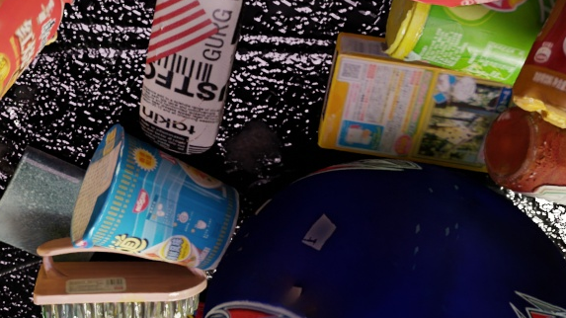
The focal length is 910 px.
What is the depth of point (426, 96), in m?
0.63
